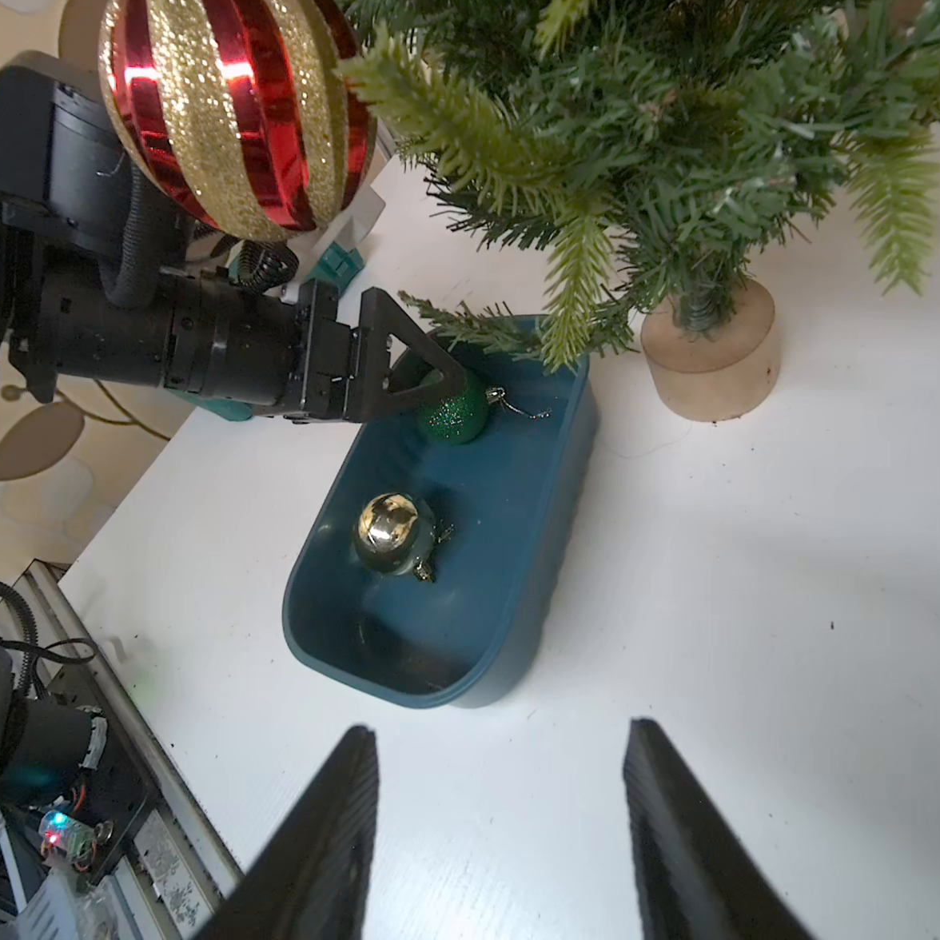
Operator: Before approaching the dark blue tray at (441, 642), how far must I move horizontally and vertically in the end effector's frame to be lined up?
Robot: Left by 3.3 centimeters and down by 17.5 centimeters
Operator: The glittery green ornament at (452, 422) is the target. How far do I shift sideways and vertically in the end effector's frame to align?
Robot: Left by 3.1 centimeters and down by 7.8 centimeters
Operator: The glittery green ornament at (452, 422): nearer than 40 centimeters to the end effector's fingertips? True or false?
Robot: True
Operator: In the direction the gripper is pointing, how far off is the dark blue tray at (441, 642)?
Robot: 20.1 centimeters
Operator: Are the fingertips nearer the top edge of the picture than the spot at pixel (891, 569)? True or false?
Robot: False
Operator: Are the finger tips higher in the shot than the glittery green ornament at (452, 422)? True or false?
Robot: False
